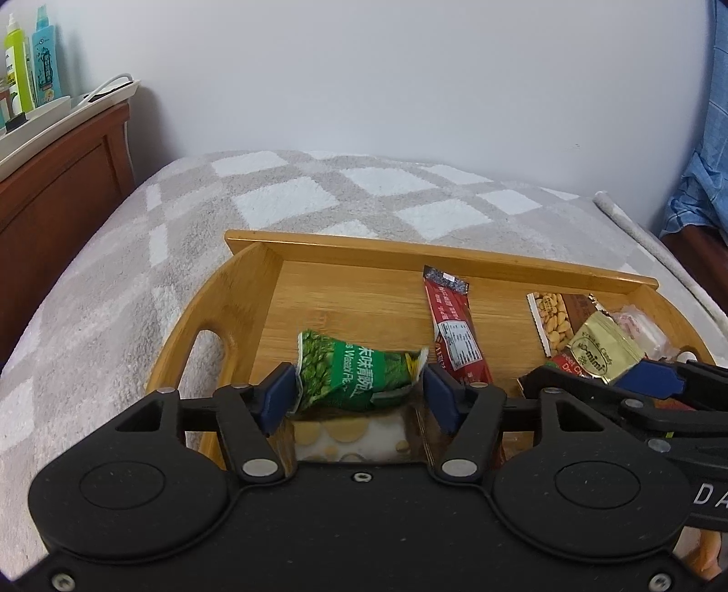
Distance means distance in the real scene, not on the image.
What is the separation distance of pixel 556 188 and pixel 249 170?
0.476 meters

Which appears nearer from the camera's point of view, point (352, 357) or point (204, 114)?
point (352, 357)

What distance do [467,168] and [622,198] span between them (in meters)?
0.325

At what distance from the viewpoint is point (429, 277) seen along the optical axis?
0.695 ft

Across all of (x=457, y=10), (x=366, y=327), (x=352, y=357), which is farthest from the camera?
(x=457, y=10)

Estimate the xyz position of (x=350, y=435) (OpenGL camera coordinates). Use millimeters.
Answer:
(-5, -64, -139)

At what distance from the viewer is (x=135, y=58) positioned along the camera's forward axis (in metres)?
0.347

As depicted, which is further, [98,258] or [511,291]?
[98,258]

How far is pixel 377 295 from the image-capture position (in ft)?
0.715

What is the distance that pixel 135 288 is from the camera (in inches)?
8.66

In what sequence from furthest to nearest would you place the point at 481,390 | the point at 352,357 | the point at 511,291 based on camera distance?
the point at 511,291 → the point at 352,357 → the point at 481,390

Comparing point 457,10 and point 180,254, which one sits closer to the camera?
point 180,254

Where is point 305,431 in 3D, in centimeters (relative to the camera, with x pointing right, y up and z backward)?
(-2.5, -6.2, -13.7)

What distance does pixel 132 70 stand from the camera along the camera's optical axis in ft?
1.182

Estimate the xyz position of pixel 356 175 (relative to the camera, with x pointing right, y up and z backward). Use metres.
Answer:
(-0.007, 0.132, -0.383)

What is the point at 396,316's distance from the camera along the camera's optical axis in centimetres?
20.7

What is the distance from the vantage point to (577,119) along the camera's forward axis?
0.403 meters

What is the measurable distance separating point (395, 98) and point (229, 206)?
0.903ft

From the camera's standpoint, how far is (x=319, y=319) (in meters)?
0.201

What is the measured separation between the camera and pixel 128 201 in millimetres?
349

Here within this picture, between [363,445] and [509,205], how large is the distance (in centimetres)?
33.8

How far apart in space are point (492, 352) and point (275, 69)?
1.444ft
